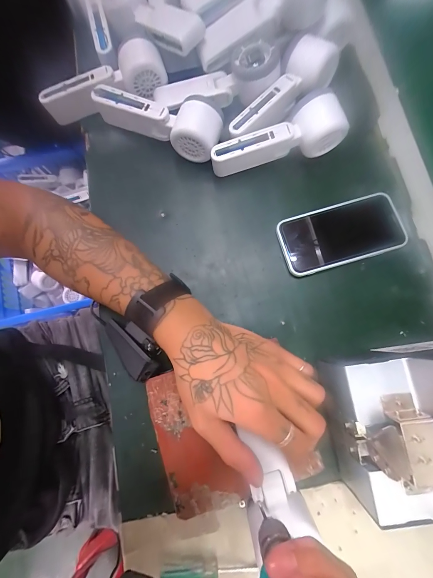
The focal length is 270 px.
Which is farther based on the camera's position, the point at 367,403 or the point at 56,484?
the point at 56,484

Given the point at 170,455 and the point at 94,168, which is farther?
the point at 94,168

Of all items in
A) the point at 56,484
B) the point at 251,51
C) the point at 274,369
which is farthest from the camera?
the point at 56,484

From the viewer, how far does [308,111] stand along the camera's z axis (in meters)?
0.320

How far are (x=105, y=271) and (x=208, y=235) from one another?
0.136 m

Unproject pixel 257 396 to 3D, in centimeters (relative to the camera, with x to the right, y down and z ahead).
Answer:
(3.2, 8.4, 21.2)

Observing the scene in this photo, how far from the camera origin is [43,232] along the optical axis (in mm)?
274

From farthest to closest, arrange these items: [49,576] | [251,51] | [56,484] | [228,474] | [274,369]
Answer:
[49,576]
[56,484]
[251,51]
[228,474]
[274,369]

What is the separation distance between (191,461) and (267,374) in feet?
0.394

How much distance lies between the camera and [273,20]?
0.310 meters

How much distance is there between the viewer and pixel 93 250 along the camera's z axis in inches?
10.71

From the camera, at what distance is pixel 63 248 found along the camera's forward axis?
0.894ft

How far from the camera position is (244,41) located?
1.073 feet

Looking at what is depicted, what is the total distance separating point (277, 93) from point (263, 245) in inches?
7.19

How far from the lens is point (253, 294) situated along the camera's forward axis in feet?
1.087

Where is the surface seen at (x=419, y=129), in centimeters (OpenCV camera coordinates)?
(30.3, -23.8, 40.3)

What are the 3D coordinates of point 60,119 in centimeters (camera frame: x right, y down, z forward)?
(-22.4, -24.3, 38.3)

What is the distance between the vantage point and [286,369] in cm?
23.6

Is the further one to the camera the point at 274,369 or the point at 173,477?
the point at 173,477

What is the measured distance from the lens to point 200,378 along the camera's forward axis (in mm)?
226

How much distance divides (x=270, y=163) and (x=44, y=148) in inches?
26.73

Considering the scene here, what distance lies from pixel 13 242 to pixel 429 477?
407 mm

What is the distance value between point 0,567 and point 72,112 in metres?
1.302
